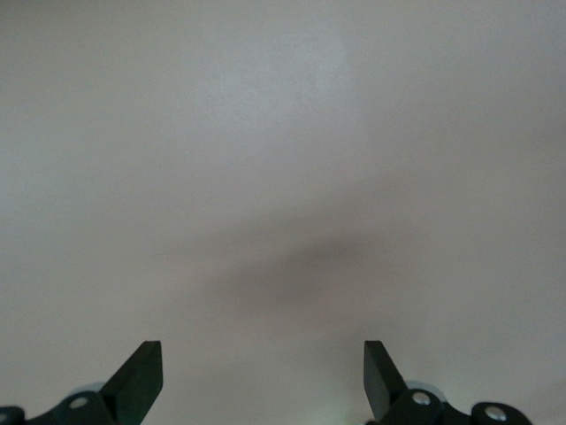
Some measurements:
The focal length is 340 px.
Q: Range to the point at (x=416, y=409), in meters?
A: 0.098 m
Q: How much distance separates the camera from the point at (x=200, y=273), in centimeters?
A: 56.8 cm
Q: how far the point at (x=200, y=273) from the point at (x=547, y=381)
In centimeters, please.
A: 65.5 cm
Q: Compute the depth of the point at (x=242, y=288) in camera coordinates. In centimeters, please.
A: 57.5 cm
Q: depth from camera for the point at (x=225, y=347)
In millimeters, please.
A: 599 mm
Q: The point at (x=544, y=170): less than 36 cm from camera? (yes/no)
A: no
